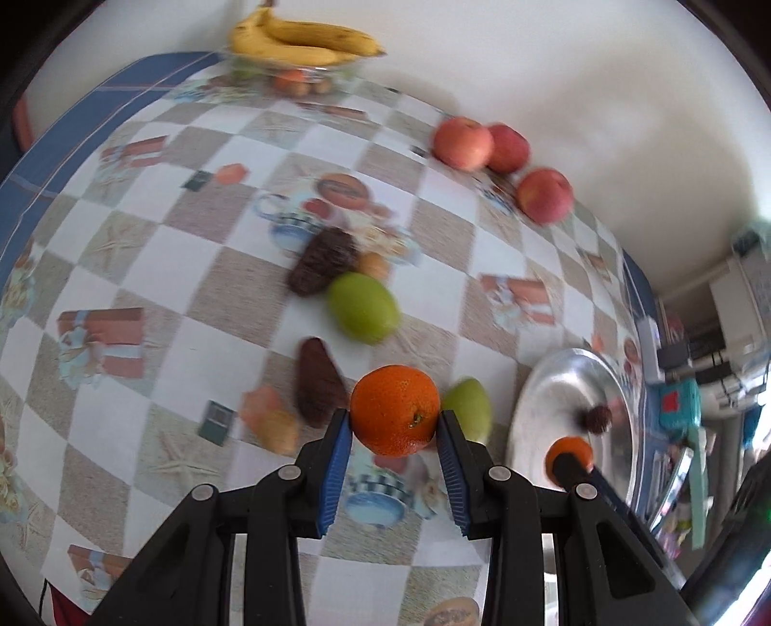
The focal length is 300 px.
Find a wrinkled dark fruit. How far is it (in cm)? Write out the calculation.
Position in the image: (330, 255)
Endpoints: (288, 284), (353, 238)
Size in the image = sqrt((353 - 288)**2 + (284 - 238)**2) = 80 px
Actual size ~ 5.4 cm
Depth = focal length * actual size / size in the image = 300 * 5.4 / 80 = 20.2 cm
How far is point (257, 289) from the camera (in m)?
0.190
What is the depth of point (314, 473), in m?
0.076
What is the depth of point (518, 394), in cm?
24.6
